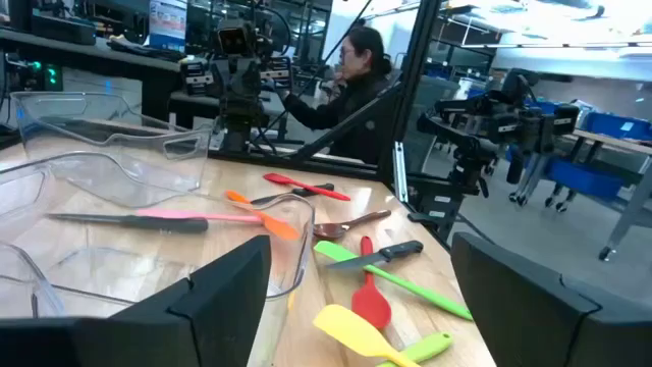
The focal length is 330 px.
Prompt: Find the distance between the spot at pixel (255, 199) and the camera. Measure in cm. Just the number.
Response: 56.3

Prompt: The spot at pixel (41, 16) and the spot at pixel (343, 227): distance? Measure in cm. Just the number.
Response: 102.3

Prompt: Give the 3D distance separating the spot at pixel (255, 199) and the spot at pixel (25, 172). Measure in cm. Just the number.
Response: 31.4

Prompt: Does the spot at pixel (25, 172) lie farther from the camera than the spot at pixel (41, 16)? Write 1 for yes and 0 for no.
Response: 0

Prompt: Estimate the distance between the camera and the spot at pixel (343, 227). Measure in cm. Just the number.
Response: 51.4

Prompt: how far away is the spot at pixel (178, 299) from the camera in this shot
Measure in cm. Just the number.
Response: 6.4

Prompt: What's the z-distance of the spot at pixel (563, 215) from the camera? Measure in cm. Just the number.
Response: 381.1

